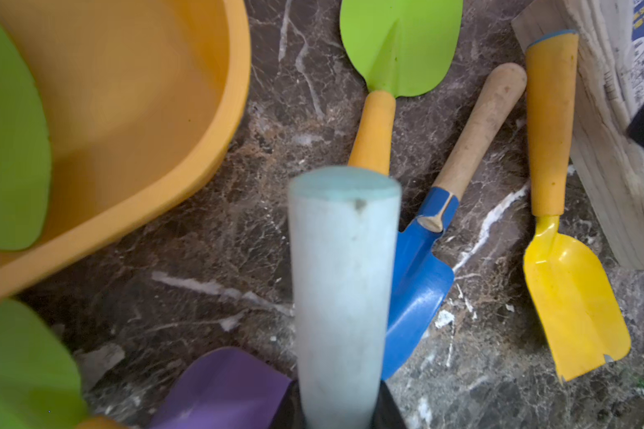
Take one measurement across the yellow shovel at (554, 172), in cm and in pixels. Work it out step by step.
True span ≈ 19.9 cm
Edges: (532, 44), (588, 371)
Apparent span = √((588 − 532)² + (371 − 44)²) = 332 px
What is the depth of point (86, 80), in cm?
12.1
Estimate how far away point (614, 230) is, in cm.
21.1
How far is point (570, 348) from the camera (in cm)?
18.0
